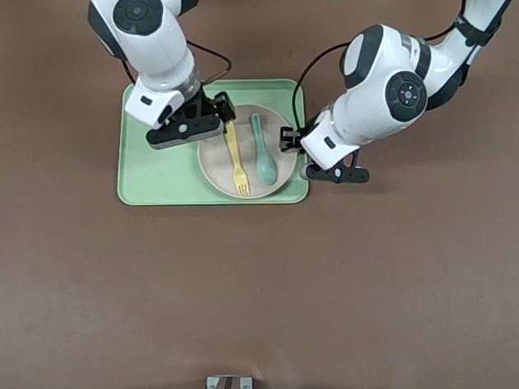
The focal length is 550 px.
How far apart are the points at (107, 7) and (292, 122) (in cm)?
51.1
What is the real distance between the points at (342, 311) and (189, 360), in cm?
29.4
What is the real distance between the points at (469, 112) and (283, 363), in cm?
63.3
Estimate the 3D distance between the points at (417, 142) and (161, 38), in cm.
64.2
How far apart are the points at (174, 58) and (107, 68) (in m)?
0.48
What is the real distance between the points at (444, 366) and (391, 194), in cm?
32.0
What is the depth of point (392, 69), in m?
0.76
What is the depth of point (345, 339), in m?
0.99
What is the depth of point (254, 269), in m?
1.04
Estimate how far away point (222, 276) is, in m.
1.04
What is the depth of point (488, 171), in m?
1.10
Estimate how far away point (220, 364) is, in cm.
97.9
